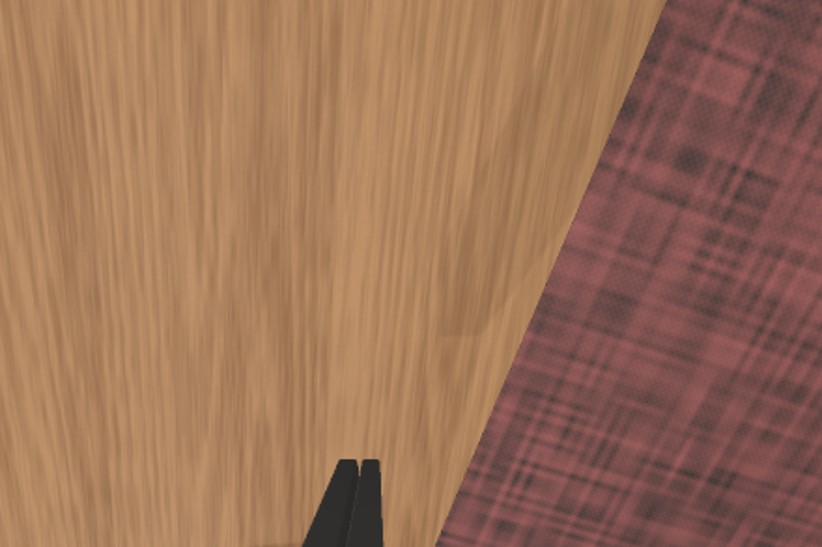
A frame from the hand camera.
(1) Could you tell me the side and height adjustment to line the gripper up with point (370, 14)? Answer in mm.
Solution: 2 millimeters to the right / 77 millimeters up.
(2) Am I to the right of point (471, 120), meaning I should slide left?
Solution: Nope.
(3) Along the approach direction, how far is point (370, 14) past the fingertips? Answer in mm.
Solution: 21 millimeters.
(4) How far is point (184, 476) from the end effector fingertips? Answer in mm.
Solution: 45 millimeters.
(5) How far in front of the end effector tip, along its axis, is point (471, 120)? Answer in mm.
Solution: 21 millimeters.
